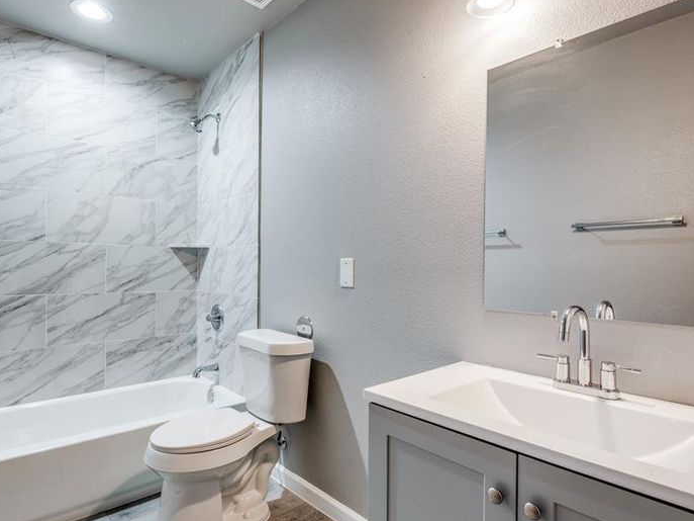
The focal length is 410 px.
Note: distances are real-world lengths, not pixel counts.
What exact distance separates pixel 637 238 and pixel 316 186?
1331 mm

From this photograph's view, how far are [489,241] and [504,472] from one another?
0.75 meters

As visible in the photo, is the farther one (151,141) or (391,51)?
(151,141)

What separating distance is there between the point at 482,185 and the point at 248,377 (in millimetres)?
1413

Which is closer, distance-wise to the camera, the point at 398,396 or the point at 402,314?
the point at 398,396

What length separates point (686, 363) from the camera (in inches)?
40.8

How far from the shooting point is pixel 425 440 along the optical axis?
992mm

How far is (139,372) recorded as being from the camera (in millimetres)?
2725

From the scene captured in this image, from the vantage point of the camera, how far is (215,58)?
2.68 metres

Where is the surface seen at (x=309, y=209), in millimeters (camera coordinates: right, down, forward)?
(-193, -255, 2064)

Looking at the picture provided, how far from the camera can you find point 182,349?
2941mm

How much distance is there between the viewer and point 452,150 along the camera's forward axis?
4.92 feet

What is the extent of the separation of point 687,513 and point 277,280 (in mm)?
1873

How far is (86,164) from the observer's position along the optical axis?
98.8 inches

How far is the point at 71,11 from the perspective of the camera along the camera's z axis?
214 centimetres

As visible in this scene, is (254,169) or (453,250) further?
(254,169)

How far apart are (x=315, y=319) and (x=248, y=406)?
0.56 meters

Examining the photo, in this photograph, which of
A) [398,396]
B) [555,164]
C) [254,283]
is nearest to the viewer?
[398,396]

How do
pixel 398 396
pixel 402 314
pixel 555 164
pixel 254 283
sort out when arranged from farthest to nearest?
pixel 254 283
pixel 402 314
pixel 555 164
pixel 398 396

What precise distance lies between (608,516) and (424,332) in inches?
34.7

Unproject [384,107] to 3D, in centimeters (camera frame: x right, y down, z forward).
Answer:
(15, -64, 173)

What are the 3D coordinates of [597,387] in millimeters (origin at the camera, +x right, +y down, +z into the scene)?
(661, 338, 1113)

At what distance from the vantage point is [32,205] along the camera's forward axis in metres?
2.32
